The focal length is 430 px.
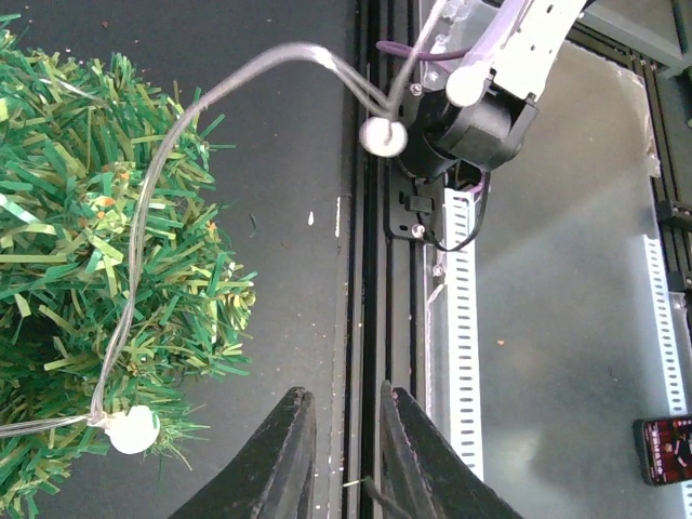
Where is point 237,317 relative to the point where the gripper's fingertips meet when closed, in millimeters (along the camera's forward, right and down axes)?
(66, -43, -12)

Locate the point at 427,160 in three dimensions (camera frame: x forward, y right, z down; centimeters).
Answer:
(44.5, 8.4, -10.7)

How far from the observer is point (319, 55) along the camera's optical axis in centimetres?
48.3

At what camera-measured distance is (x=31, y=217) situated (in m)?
0.10

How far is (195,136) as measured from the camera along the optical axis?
160 mm

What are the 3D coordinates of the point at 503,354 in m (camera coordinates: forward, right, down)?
(0.489, 0.179, 0.106)

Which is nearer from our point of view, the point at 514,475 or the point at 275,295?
the point at 275,295

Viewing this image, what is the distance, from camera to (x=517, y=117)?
0.37 meters

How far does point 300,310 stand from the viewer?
40.6 centimetres

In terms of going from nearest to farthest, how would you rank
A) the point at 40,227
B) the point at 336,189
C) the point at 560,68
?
the point at 40,227 → the point at 336,189 → the point at 560,68

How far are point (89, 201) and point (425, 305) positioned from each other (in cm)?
39.3

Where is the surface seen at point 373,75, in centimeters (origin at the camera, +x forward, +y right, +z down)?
(50.9, 3.1, -22.5)

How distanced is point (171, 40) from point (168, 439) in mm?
384

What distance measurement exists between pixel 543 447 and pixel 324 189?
0.38 metres

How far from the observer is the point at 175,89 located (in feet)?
1.29

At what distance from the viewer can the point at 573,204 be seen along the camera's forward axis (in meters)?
0.60

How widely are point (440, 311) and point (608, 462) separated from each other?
0.30 metres

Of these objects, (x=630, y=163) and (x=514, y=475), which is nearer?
(x=514, y=475)

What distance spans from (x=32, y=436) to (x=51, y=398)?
0.01 meters

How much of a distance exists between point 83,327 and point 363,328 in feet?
1.06

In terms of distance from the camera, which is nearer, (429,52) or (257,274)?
(257,274)

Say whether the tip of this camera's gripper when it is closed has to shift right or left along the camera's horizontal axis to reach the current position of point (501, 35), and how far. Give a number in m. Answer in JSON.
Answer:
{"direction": "right", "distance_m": 0.122}

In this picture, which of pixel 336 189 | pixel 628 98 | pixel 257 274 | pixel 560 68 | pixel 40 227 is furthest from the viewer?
pixel 628 98

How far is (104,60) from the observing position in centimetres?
38.2

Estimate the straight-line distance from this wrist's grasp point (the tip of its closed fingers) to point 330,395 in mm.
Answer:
318

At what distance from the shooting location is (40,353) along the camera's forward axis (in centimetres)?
15.2

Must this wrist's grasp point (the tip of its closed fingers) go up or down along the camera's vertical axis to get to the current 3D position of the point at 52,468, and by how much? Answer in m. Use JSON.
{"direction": "down", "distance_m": 0.040}
